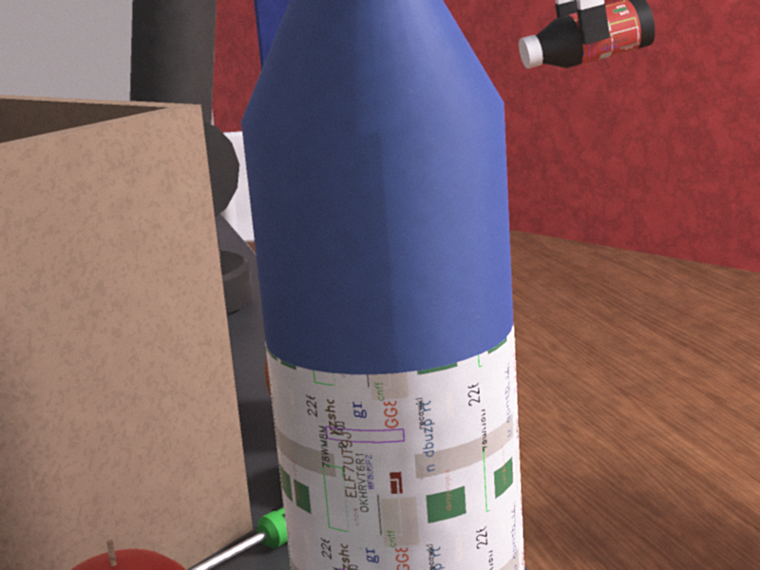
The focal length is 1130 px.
What depth would a depth sensor at the camera report for the bottle seen at (567, 38)?
Answer:
Approx. 108.8 cm.
What depth would a depth sensor at the camera report for the spot at (470, 28)?
Answer:
Approx. 446.1 cm.
What depth would a depth sensor at the camera report for the spot at (9, 347)?
Answer:
Approx. 46.0 cm.
What depth would a depth sensor at the camera report for the spot at (167, 132)?
Answer:
Approx. 50.8 cm.
